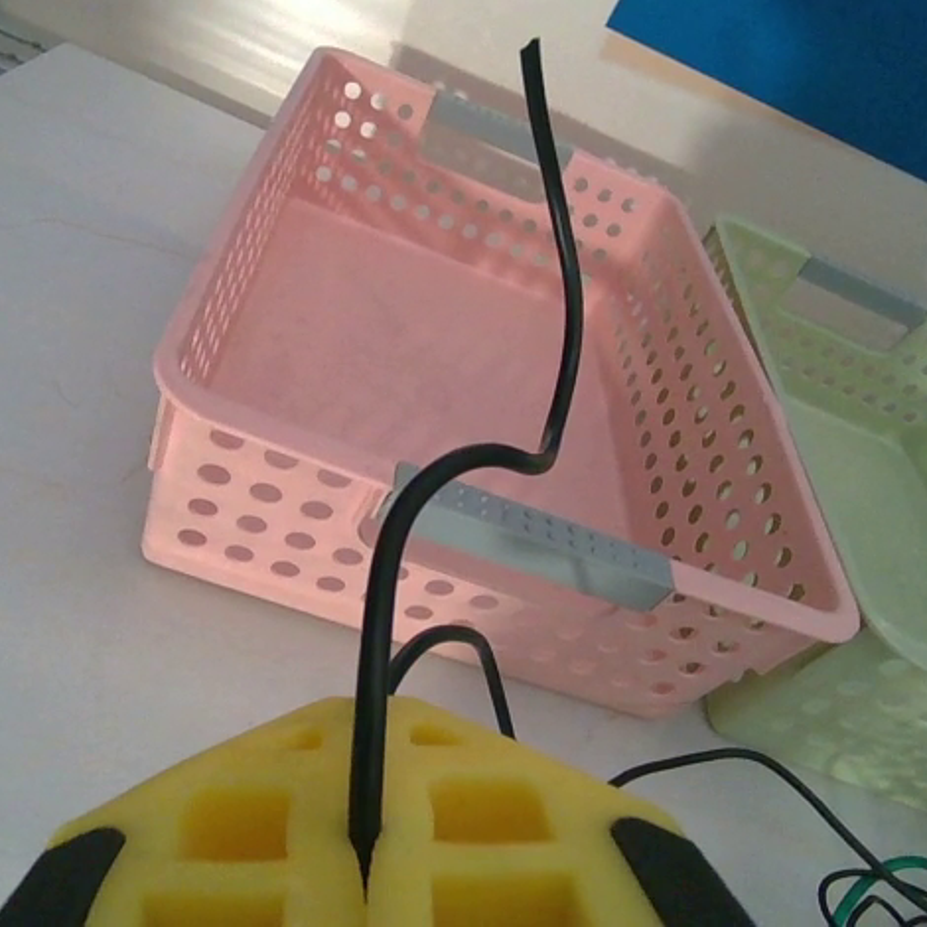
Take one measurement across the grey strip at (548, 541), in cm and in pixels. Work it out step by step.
Real size: about 1.6 cm
Endpoints: (537, 575), (557, 517)
Size in pixels = sqrt((557 - 537)^2 + (575 - 517)^2) = 61 px
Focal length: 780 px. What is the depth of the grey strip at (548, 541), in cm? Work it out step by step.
Distance = focal length * real size / size in pixels = 780 * 1.6 / 61 = 20.5 cm
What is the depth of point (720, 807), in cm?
25.9
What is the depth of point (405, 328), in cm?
38.5
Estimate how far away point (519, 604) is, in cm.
22.9
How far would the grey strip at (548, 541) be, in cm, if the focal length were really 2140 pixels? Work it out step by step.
Distance = focal length * real size / size in pixels = 2140 * 1.6 / 61 = 56.1 cm
